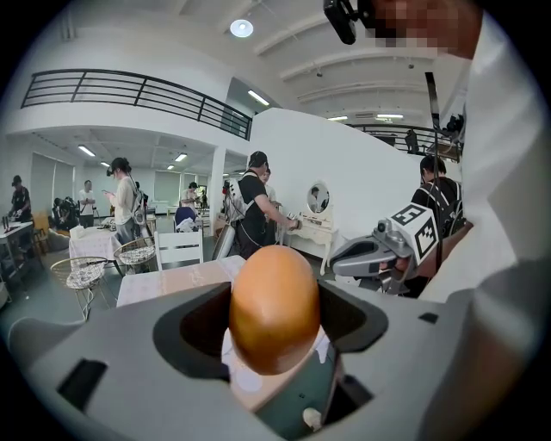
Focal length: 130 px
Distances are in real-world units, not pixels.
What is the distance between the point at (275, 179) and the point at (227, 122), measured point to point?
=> 245 cm.
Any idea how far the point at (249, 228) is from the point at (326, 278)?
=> 158 cm.
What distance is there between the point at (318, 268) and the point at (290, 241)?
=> 92 cm.
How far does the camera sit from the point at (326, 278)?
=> 194 cm.
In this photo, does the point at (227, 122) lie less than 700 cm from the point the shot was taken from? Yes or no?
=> Yes.
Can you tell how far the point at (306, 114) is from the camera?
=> 247 cm.
